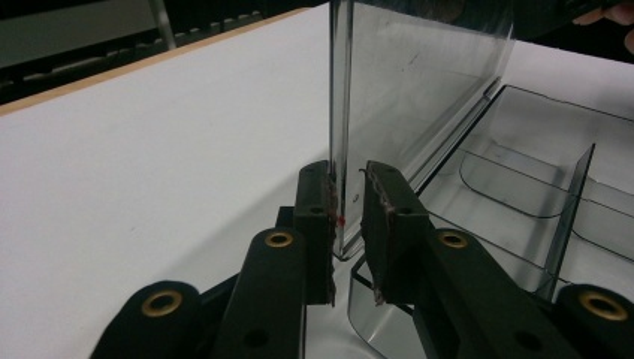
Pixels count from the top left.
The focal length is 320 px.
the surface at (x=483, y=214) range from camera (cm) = 18.6
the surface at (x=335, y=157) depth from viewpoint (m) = 0.087
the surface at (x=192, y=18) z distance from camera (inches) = 61.4
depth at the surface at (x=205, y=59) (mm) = 352
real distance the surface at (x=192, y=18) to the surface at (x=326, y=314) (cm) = 175.2
